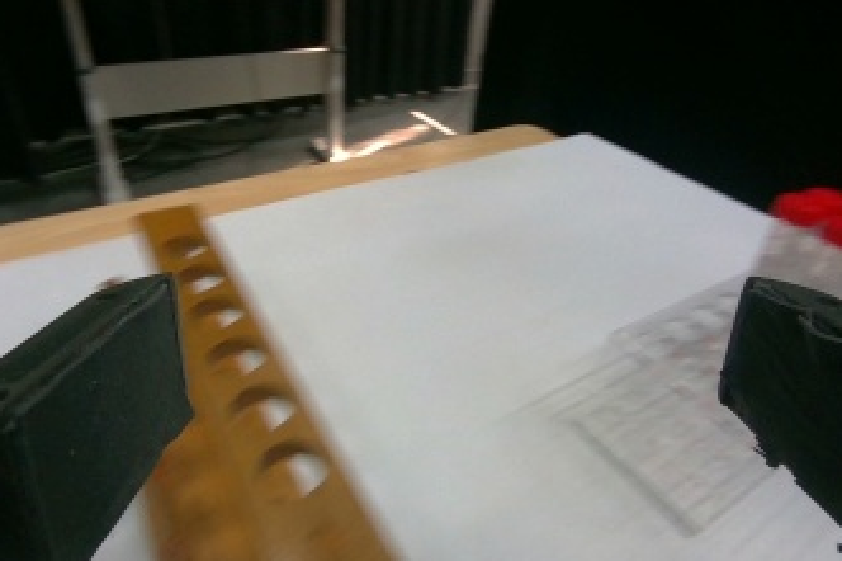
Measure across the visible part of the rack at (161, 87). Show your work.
True size ≈ 77.8 cm
Edges: (79, 86), (343, 86)
Apparent size = 343 − 79 = 264 px
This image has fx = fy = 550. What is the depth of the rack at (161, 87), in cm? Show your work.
Depth = focal length × true size / apparent size = 550 × 77.8 / 264 = 162.1 cm
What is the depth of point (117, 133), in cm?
206.3
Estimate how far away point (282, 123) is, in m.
2.283
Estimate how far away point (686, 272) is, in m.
0.458
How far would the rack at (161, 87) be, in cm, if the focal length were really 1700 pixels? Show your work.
Depth = focal length × true size / apparent size = 1700 × 77.8 / 264 = 501.0 cm
